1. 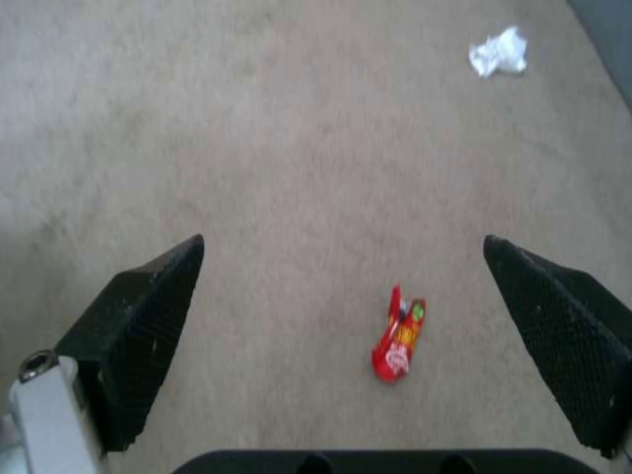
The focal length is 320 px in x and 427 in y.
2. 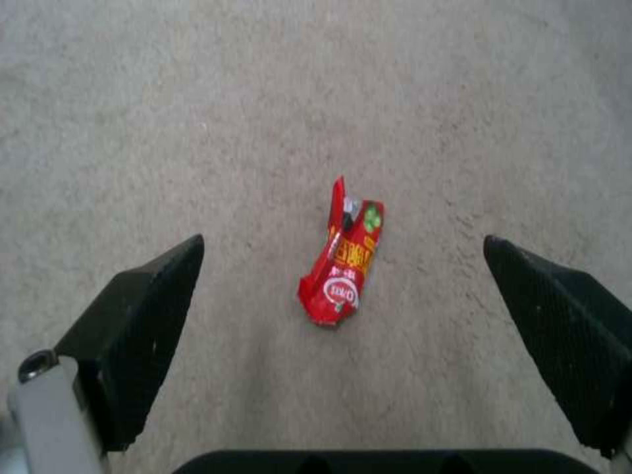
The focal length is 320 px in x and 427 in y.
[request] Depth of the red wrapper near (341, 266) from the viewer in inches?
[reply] 7.7 in
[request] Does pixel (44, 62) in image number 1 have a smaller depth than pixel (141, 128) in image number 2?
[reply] no
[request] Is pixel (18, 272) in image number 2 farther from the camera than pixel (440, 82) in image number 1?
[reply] no
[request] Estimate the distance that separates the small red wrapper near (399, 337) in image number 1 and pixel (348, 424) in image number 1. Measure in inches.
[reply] 3.0 in
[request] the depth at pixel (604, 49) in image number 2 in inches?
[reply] 13.6 in
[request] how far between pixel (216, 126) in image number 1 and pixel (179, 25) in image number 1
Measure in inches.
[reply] 7.5 in
